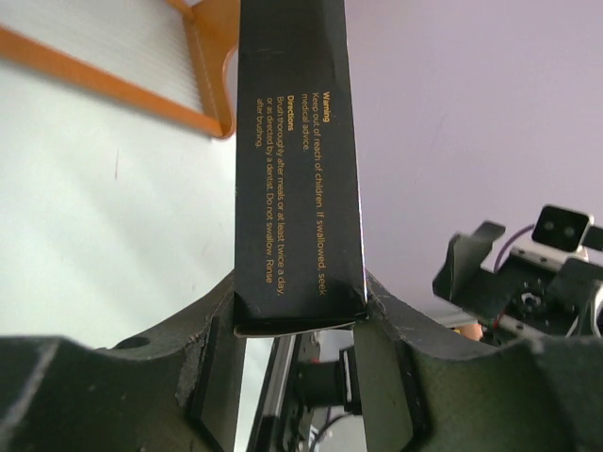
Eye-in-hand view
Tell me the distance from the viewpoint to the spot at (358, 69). It's 56.3cm away.
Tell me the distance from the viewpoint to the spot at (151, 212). It's 35.6cm away.
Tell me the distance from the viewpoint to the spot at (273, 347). It's 50.9cm away.
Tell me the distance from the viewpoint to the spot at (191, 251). It's 39.8cm away.
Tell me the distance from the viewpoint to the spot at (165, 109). It's 38.5cm away.
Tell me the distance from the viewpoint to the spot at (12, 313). It's 22.4cm away.
